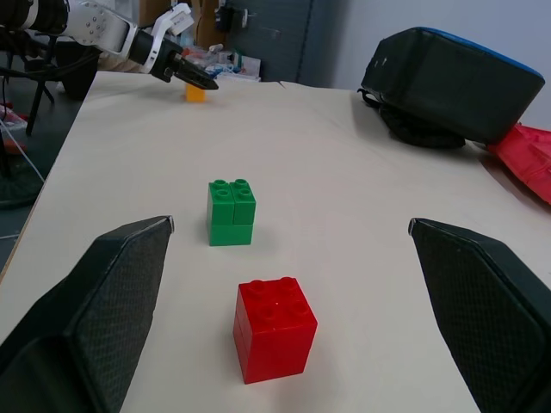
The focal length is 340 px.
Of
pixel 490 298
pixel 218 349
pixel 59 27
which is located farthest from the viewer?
pixel 59 27

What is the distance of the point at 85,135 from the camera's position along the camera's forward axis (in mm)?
373

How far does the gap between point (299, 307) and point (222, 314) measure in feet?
0.21

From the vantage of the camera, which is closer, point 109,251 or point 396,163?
point 109,251

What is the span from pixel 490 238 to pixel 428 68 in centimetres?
44.7

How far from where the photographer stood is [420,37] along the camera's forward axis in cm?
44.2

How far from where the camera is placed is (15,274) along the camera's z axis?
19.9cm

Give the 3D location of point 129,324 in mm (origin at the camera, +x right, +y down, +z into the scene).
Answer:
(-30, 25, 71)

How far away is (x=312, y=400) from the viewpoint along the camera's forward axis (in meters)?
0.16

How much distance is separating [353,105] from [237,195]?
50.4 cm

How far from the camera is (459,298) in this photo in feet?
0.25

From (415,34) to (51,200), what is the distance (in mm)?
467

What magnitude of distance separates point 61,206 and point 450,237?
0.27m

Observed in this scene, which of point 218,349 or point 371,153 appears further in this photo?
point 371,153

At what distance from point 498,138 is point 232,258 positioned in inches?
17.39

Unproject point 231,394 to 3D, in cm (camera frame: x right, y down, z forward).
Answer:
(-1.8, 8.8, 15.8)

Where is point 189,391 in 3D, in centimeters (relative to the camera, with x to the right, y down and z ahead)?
(-3.7, 8.6, 15.6)

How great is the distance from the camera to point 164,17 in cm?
47.5

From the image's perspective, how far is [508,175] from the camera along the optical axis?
0.46m

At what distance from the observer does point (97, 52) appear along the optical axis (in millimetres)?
469

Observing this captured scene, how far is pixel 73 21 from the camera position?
41.2 centimetres

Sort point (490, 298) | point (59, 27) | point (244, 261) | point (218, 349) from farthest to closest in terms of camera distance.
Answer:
point (59, 27), point (244, 261), point (218, 349), point (490, 298)

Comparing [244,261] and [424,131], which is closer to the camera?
[244,261]
